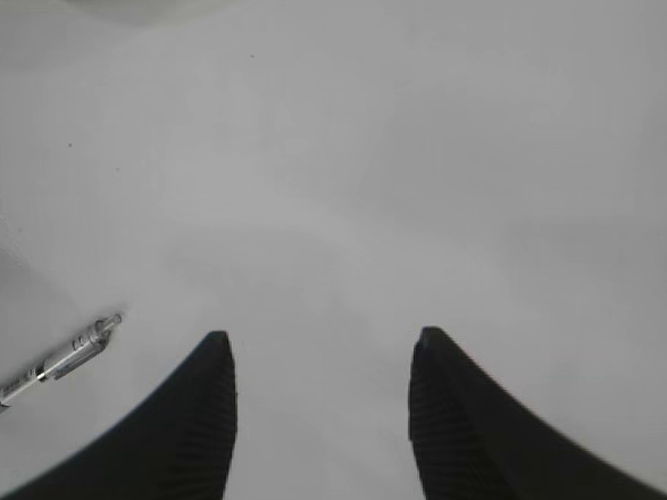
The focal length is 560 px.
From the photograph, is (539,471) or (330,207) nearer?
(539,471)

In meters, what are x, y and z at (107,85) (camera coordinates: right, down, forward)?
(-0.119, -0.086, 0.289)

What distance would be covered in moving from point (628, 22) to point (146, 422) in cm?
26.0

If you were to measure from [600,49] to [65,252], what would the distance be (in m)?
0.295

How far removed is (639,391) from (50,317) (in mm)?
325

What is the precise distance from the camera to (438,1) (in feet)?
0.838

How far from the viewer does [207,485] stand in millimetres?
96

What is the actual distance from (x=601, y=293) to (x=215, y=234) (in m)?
0.199

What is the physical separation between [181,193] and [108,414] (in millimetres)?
146

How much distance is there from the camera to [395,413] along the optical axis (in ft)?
1.024

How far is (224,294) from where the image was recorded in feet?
1.014

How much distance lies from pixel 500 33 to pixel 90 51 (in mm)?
205

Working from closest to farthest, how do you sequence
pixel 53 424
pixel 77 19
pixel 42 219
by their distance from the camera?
pixel 77 19 → pixel 42 219 → pixel 53 424

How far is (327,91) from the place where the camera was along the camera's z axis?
10.75 inches

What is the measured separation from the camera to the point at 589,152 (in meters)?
0.263

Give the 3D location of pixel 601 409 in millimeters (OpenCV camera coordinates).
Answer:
(138, 82, 295)

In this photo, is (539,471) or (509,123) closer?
(539,471)

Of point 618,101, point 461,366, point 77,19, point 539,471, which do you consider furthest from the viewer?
point 77,19

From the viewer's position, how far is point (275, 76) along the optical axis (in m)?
0.275

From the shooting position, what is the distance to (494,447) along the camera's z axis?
0.252ft

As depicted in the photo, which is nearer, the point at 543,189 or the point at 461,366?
the point at 461,366

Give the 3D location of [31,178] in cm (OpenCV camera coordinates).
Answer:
(-16.8, -4.0, 30.9)

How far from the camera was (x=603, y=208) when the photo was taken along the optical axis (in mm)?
268
